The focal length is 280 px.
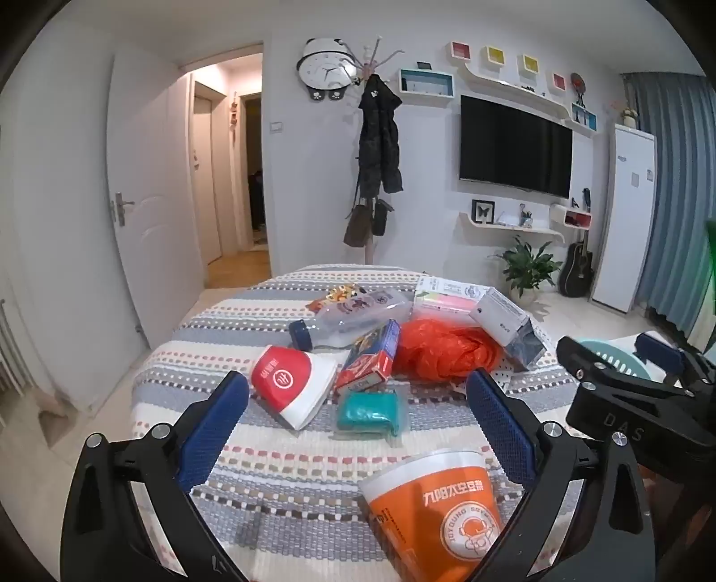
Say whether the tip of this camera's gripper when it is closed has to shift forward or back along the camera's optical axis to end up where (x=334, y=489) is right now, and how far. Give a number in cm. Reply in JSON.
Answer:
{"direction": "forward", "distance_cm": 4.9}

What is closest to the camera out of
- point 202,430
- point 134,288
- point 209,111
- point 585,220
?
point 202,430

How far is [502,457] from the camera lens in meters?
0.071

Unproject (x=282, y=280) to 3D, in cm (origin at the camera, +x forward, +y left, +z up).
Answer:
(50.5, 14.2, 2.9)

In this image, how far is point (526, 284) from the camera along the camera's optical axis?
1.741 metres

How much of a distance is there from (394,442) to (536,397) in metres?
0.177

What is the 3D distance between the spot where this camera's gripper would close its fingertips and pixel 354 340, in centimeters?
20.7

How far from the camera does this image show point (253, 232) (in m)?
3.437

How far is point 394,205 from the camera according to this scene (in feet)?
5.894

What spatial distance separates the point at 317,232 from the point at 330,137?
667 mm

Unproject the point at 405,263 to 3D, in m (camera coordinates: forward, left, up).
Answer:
(1.994, -0.352, 0.237)

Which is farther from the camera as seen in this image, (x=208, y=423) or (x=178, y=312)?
(x=178, y=312)

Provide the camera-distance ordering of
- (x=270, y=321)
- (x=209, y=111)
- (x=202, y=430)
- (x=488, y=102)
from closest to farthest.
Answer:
(x=202, y=430) → (x=270, y=321) → (x=488, y=102) → (x=209, y=111)

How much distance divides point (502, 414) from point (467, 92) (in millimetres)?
2116

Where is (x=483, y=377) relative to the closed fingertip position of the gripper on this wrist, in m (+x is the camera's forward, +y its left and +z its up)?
(-0.033, -0.050, 0.003)

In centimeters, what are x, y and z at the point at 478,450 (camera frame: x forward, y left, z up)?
(20.6, -11.1, -14.2)

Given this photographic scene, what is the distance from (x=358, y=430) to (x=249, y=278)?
8.007 ft

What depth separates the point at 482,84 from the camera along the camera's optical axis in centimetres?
137.5

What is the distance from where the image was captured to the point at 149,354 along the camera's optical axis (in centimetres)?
136.1

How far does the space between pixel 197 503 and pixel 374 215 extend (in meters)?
1.574

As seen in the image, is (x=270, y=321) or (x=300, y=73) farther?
(x=300, y=73)

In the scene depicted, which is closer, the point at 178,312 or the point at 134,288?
the point at 134,288

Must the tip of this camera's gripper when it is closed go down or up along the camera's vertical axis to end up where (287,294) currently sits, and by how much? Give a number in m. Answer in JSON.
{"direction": "up", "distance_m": 0.037}

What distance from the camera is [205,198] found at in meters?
2.603

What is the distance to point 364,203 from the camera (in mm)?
1549

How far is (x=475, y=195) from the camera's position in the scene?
1770 mm

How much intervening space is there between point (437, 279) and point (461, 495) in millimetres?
344
